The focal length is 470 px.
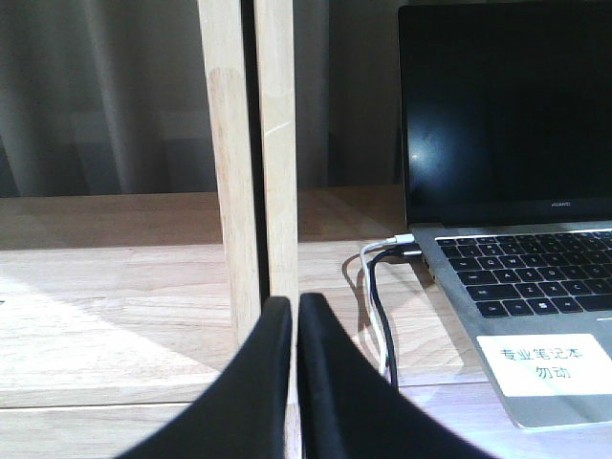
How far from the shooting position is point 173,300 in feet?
1.272

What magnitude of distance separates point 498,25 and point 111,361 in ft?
1.478

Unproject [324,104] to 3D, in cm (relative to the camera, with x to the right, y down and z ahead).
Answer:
(3.7, -13.5, 60.7)

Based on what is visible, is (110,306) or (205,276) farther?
(205,276)

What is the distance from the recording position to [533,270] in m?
0.396

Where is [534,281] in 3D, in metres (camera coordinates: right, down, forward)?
(0.192, 0.058, 0.384)

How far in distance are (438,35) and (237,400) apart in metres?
0.461

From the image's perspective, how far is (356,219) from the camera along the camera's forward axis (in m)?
0.512

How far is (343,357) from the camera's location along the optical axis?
0.086 meters

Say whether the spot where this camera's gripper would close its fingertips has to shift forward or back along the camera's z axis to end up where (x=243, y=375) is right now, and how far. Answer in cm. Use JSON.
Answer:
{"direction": "back", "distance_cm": 4.0}

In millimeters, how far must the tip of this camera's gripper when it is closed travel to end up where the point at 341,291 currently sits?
284

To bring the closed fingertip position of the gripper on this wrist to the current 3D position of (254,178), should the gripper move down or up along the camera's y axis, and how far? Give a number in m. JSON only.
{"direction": "up", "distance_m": 0.047}

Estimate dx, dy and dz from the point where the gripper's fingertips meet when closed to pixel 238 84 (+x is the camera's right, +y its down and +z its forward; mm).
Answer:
(-28, -90, 107)

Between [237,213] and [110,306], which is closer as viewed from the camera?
[237,213]

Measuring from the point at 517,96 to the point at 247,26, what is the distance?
339 millimetres

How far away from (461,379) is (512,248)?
15.5 centimetres

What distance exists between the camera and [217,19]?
214mm

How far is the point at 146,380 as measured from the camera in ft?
1.031

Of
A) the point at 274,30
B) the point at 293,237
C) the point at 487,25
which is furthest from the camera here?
the point at 487,25

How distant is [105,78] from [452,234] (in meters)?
0.448

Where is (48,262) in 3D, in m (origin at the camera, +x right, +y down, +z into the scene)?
(-0.231, 0.049, 0.446)

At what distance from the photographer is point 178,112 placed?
0.615m

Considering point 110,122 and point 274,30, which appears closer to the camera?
point 274,30

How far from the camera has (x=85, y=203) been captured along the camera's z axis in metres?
0.562

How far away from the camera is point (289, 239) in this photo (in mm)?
271

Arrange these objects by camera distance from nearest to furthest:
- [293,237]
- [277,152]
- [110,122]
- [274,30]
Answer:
[274,30], [277,152], [293,237], [110,122]

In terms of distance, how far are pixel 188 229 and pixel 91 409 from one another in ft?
0.697
